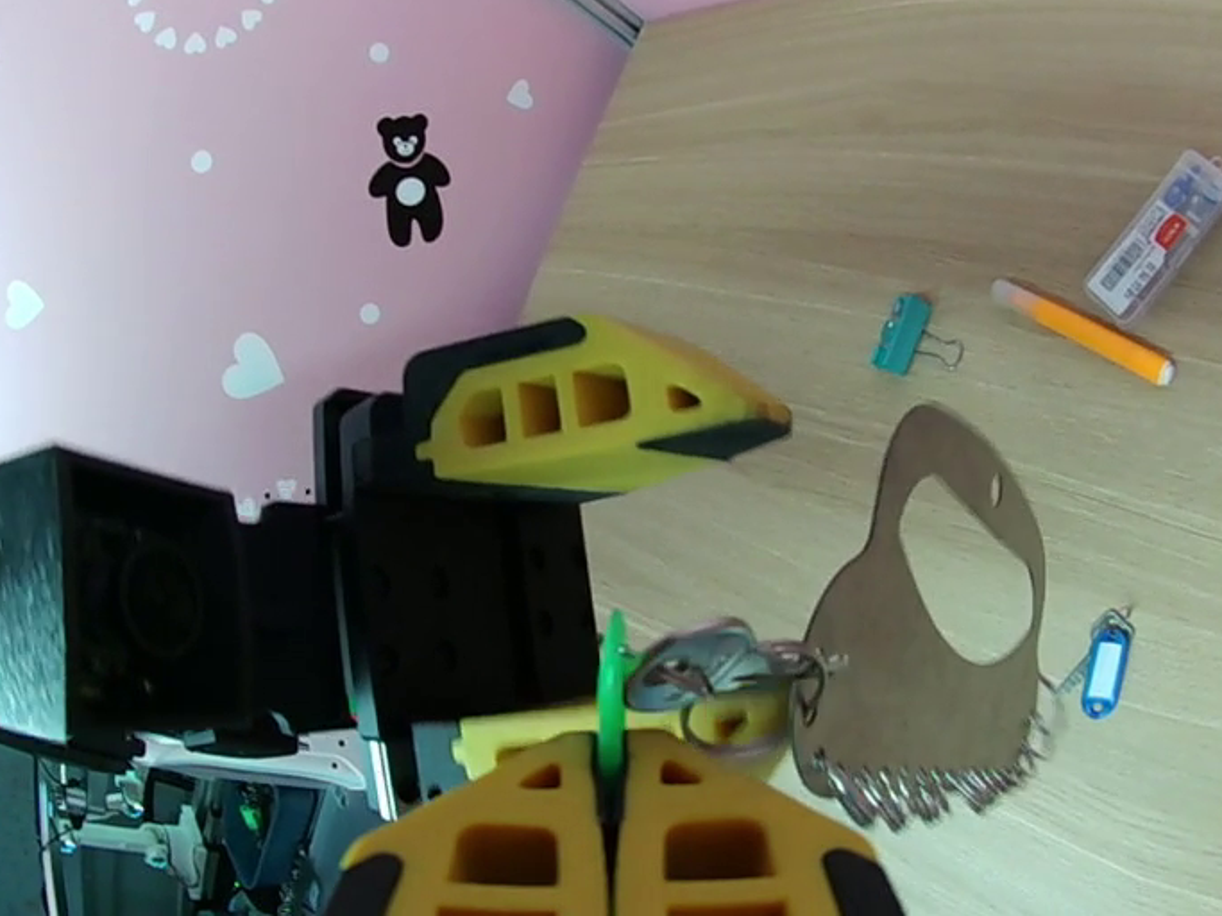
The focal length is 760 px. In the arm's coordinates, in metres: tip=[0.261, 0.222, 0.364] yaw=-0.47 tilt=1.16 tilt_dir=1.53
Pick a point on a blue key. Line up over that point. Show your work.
Blue key: pixel (1101, 670)
Where the gripper would land: (1070, 712)
Offset right in the image ≈ 0.022 m
Offset up in the image ≈ 0.019 m
Image right, in the arm's axes = (cos(yaw), sin(yaw)) = (cos(-0.47), sin(-0.47)) = (0.892, -0.453)
Image up, in the arm's axes = (-sin(yaw), cos(yaw)) = (0.453, 0.892)
Move = offset right * image right + offset up * image up = 0.022 * (0.892, -0.453) + 0.019 * (0.453, 0.892) = (0.028, 0.007) m
Goal = tip + move = (0.261, 0.222) + (0.028, 0.007) = (0.289, 0.229) m
Distance to move = sqrt(0.028^2 + 0.007^2) = 0.029 m
Already lined up (within 0.02 m)? 0.029 >= 0.02, so no
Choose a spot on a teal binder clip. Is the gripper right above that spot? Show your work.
Teal binder clip: pixel (900, 335)
Where the gripper would land: (1070, 712)
Offset right in the image ≈ -0.061 m
Offset up in the image ≈ 0.254 m
Image right, in the arm's axes = (cos(yaw), sin(yaw)) = (cos(-0.47), sin(-0.47)) = (0.892, -0.453)
Image up, in the arm's axes = (-sin(yaw), cos(yaw)) = (0.453, 0.892)
Move = offset right * image right + offset up * image up = -0.061 * (0.892, -0.453) + 0.254 * (0.453, 0.892) = (0.061, 0.254) m
Goal = tip + move = (0.261, 0.222) + (0.061, 0.254) = (0.322, 0.476) m
Distance to move = sqrt(0.061^2 + 0.254^2) = 0.261 m
Lined up (within 0.02 m)? 0.261 >= 0.02, so no
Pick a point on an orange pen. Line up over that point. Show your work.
Orange pen: pixel (1079, 330)
Where the gripper would land: (1070, 712)
Offset right in the image ≈ 0.056 m
Offset up in the image ≈ 0.208 m
Image right, in the arm's axes = (cos(yaw), sin(yaw)) = (cos(-0.47), sin(-0.47)) = (0.892, -0.453)
Image up, in the arm's axes = (-sin(yaw), cos(yaw)) = (0.453, 0.892)
Move = offset right * image right + offset up * image up = 0.056 * (0.892, -0.453) + 0.208 * (0.453, 0.892) = (0.144, 0.160) m
Goal = tip + move = (0.261, 0.222) + (0.144, 0.160) = (0.405, 0.382) m
Distance to move = sqrt(0.144^2 + 0.160^2) = 0.215 m
Already lined up (within 0.02 m)? 0.215 >= 0.02, so no
